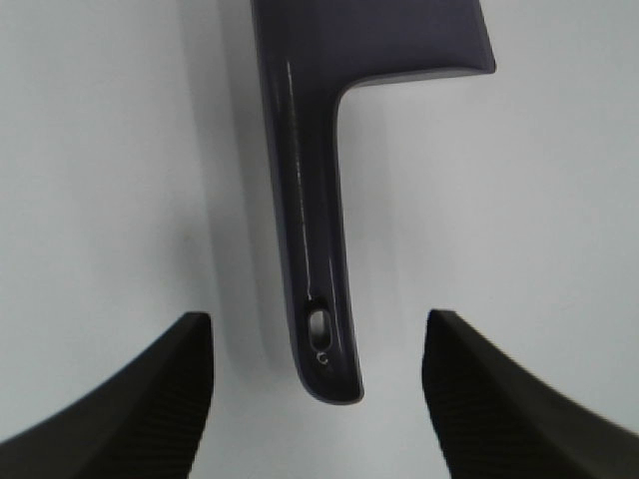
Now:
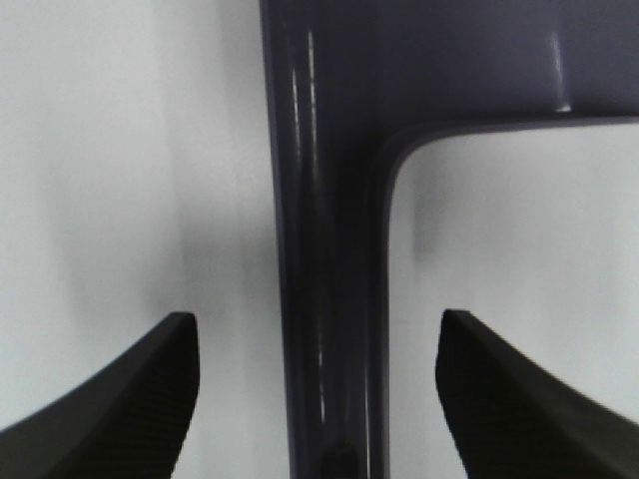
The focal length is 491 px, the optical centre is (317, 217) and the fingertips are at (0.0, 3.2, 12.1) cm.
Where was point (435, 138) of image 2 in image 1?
[355, 88]
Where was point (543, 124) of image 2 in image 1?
[416, 77]
